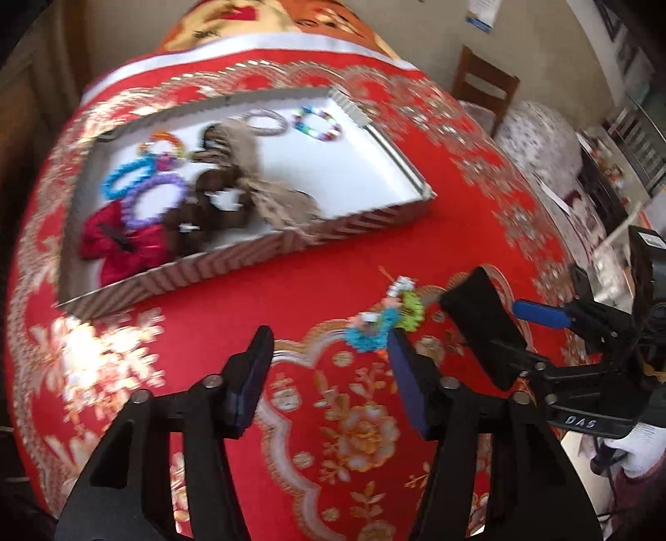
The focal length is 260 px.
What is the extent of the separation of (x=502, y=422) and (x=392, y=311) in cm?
12.7

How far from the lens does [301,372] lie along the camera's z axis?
0.16m

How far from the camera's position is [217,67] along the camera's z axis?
0.28 metres

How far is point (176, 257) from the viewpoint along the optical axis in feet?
0.55

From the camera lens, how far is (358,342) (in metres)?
0.17

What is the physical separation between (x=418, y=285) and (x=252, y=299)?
0.450 ft

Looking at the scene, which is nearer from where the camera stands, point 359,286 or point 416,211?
point 359,286

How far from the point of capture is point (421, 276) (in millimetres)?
218

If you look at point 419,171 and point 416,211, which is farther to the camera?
point 419,171

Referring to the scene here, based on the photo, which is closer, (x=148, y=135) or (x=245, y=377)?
(x=245, y=377)

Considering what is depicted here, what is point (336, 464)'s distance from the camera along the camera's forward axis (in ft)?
0.45

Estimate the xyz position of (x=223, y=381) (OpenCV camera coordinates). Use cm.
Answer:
(-3.6, 3.7, 7.5)

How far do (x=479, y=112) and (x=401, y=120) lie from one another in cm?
79.9

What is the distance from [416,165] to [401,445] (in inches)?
12.06

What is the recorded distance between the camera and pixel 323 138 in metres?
0.28

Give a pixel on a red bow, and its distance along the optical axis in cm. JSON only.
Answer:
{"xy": [121, 245], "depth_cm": 14.9}

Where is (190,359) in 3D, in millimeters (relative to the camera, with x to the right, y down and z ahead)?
(-94, 59, 149)

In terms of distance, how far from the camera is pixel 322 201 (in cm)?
23.1
